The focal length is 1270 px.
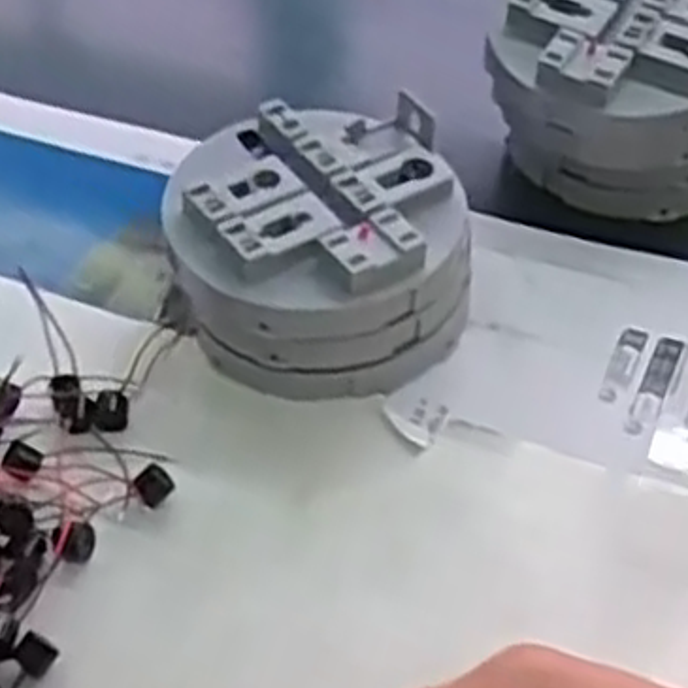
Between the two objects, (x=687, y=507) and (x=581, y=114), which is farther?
(x=581, y=114)

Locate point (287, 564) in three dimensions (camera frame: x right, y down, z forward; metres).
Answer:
(-0.018, 0.069, 0.395)

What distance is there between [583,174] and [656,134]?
0.04 m

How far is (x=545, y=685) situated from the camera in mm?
281

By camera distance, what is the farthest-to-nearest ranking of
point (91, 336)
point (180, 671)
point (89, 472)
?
point (91, 336) → point (89, 472) → point (180, 671)

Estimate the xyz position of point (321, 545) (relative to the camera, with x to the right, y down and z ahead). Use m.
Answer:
(-0.007, 0.064, 0.399)

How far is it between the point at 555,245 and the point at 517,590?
15.6 cm

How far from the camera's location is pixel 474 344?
0.45 metres

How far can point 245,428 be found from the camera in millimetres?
434

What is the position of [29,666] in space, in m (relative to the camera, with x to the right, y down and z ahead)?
(-0.092, 0.095, 0.367)

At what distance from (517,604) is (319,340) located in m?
0.11

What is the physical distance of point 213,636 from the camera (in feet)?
1.24

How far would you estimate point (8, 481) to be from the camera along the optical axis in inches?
16.17

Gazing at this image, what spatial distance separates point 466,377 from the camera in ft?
1.45

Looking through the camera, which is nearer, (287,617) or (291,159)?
(287,617)

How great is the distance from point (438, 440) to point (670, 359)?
8.9 cm

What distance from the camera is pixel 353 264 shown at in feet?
1.33

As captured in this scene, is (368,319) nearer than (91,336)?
Yes

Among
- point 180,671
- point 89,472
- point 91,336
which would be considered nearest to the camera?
point 180,671

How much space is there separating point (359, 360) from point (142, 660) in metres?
0.12

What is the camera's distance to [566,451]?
421mm

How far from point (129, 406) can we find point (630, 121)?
8.27 inches

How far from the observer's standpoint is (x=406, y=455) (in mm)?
420
